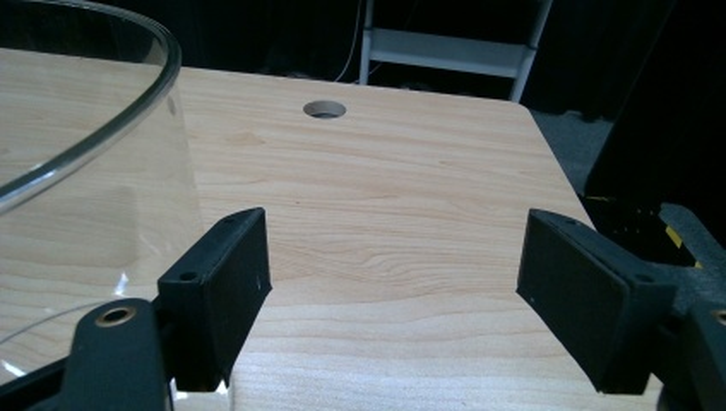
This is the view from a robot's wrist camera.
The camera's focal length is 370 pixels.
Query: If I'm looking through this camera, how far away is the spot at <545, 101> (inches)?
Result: 76.7 in
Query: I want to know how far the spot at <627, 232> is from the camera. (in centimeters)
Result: 120.8 cm
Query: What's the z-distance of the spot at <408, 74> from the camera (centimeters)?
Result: 205.9 cm
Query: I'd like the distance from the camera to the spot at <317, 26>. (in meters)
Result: 1.936 m
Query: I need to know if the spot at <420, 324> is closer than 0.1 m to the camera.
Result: no
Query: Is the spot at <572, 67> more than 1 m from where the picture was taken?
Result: yes
